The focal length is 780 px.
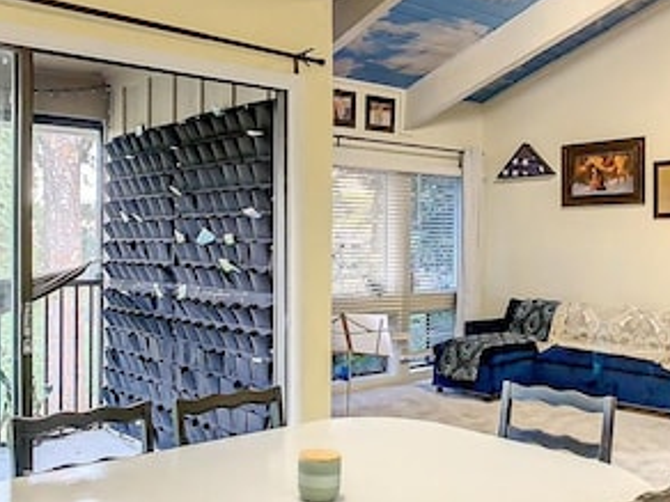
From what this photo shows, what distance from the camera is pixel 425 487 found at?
1846 millimetres

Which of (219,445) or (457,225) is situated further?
(457,225)

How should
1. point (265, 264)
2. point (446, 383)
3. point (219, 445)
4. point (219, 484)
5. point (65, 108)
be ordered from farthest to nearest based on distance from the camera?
point (446, 383), point (65, 108), point (265, 264), point (219, 445), point (219, 484)

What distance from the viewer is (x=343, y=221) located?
712cm

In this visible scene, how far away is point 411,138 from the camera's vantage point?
764 cm

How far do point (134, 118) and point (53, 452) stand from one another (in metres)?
2.27

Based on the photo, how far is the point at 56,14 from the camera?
3.07 meters

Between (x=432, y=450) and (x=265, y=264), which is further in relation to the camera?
(x=265, y=264)

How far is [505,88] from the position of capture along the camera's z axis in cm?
787

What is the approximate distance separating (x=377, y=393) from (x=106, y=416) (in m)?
5.06

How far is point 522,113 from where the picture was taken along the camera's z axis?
25.7 ft

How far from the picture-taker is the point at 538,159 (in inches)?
301

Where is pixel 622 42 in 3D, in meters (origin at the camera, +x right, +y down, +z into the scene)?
(2.55, -1.84, 7.00)

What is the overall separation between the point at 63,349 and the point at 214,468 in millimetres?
3956

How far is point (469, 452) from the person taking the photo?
213 centimetres

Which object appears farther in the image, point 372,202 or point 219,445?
point 372,202

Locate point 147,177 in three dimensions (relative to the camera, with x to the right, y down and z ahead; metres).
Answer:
(-1.26, -0.49, 5.27)

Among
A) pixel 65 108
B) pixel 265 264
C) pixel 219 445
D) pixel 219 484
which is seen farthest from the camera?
pixel 65 108

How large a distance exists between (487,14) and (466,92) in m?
0.77

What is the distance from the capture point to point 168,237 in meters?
5.07

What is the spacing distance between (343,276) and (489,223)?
6.37 ft

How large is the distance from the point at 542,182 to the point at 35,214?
5.53 metres

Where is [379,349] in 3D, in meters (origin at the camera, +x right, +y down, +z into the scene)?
(0.37, 0.82, 6.36)
